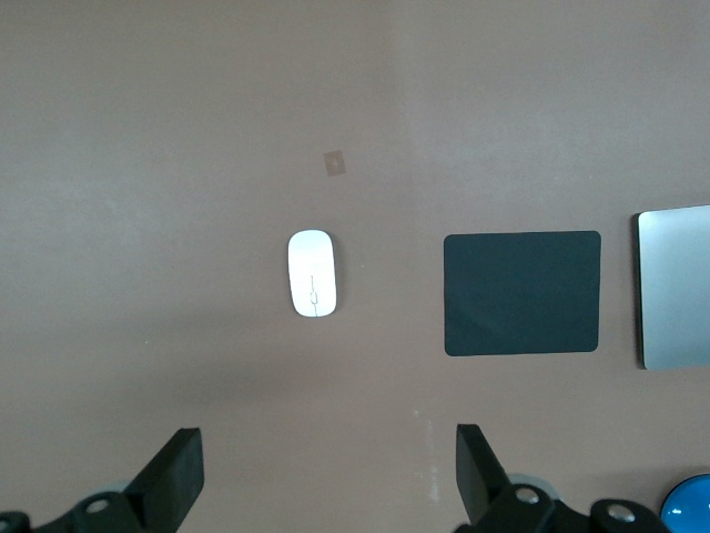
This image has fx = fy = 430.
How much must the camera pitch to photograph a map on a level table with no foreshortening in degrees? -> 6
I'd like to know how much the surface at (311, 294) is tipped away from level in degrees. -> 1
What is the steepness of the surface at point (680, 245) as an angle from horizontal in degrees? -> 0
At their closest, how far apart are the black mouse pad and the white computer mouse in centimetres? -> 14.1
